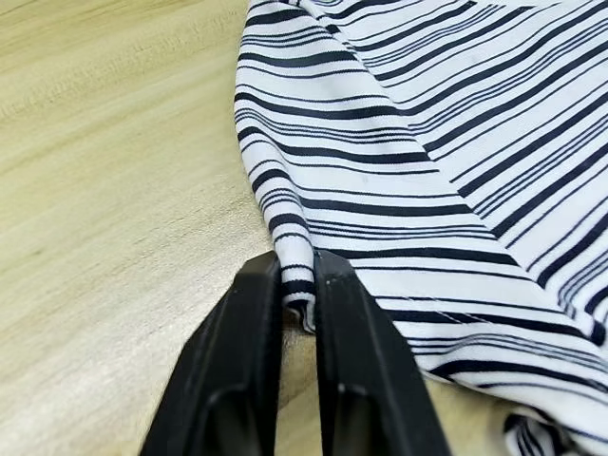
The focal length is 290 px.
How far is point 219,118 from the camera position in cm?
12.2

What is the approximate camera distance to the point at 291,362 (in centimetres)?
9.6

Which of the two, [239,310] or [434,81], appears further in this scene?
[434,81]

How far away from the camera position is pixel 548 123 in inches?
5.17

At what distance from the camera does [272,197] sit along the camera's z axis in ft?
0.337

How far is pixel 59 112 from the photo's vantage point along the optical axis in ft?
0.391

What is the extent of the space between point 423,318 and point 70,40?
196 millimetres

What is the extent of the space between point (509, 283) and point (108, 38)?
200mm

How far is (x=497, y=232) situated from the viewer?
111mm

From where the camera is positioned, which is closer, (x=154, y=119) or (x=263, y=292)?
(x=263, y=292)

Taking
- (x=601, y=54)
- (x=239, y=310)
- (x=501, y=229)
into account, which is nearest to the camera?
(x=239, y=310)

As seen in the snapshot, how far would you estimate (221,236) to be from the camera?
0.107 metres

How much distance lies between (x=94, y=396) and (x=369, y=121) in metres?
0.141

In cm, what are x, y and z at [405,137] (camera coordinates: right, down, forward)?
(4.3, -4.6, 12.5)

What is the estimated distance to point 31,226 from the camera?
10.2 centimetres

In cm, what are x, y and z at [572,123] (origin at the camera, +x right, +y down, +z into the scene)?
(12.3, -5.6, 13.2)

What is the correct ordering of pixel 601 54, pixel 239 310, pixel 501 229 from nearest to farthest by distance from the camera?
pixel 239 310 < pixel 501 229 < pixel 601 54

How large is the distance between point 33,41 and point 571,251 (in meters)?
0.251

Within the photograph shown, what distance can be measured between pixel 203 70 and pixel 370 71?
0.250 feet

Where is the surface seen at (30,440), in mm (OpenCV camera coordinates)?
(-81, 58, 82)

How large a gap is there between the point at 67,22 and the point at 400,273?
0.635 ft

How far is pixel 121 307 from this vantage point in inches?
3.81
